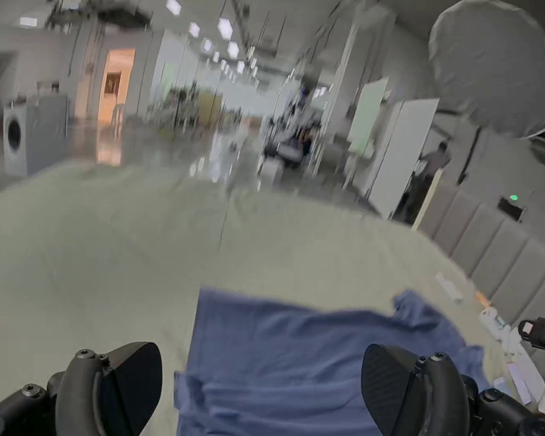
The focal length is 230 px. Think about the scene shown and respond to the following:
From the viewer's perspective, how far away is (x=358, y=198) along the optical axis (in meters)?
3.755

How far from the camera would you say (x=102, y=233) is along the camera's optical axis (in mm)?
430

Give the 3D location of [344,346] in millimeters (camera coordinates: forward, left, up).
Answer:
(340, -128, -221)

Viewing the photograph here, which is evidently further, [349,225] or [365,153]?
[365,153]

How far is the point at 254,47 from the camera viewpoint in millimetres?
6198

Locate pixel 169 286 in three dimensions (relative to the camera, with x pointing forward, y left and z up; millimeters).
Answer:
(368, 185, -121)

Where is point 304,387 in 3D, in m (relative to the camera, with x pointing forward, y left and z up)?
(0.255, -0.048, -0.236)

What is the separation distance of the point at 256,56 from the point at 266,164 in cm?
548.2

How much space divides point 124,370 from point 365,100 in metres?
4.966

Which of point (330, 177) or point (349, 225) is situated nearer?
point (349, 225)

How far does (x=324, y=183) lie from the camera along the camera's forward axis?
400.5cm

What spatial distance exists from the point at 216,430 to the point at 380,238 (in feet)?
2.961

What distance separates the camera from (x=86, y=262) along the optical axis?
0.340 m

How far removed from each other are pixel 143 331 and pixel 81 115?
815.2 centimetres

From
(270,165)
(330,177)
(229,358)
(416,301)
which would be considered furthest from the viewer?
(330,177)

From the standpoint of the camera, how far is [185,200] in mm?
697

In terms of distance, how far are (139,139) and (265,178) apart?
2.770 m

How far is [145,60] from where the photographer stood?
4944mm

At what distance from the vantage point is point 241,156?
4258 millimetres

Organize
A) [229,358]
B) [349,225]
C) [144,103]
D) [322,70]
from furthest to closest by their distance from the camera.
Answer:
[322,70], [144,103], [349,225], [229,358]

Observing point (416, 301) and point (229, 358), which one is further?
point (416, 301)

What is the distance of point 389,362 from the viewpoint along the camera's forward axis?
0.237 feet

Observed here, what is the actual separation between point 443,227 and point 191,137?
5251 mm
